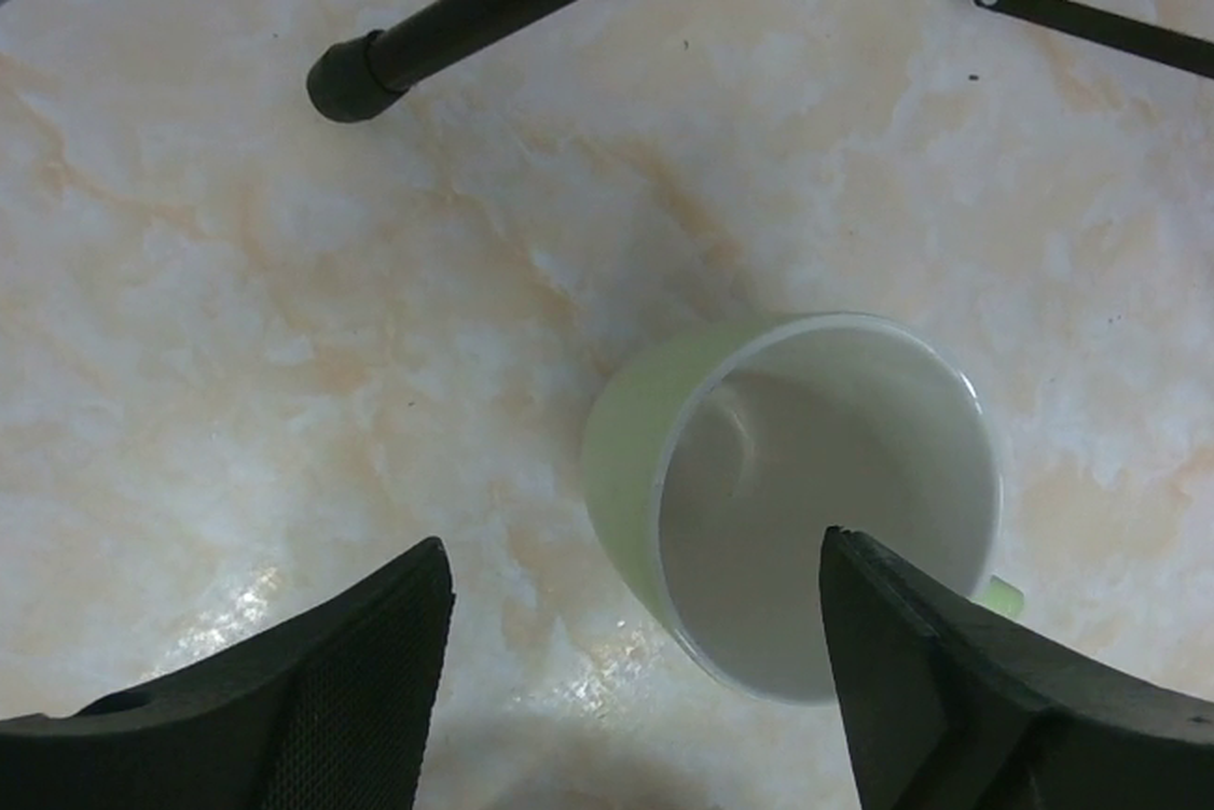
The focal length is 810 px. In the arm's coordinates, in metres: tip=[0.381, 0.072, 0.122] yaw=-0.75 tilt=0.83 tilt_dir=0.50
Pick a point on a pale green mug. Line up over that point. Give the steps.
Pale green mug: pixel (782, 428)
Going straight down, the gripper lands at: (537, 480)
Offset right in the image ≈ 0.073 m
Offset up in the image ≈ 0.016 m
Image right, in the arm's axes = (cos(yaw), sin(yaw)) = (cos(-0.75), sin(-0.75)) = (0.732, -0.682)
Image up, in the arm's axes = (-sin(yaw), cos(yaw)) = (0.682, 0.732)
Move = offset right · image right + offset up · image up = 0.073 · (0.732, -0.682) + 0.016 · (0.682, 0.732) = (0.064, -0.038) m
Target = tip + move = (0.381, 0.072) + (0.064, -0.038) = (0.445, 0.034) m
Distance to move = √(0.064² + (-0.038)²) = 0.074 m
Lined up before moving (within 0.02 m)? 0.074 ≥ 0.02, so no
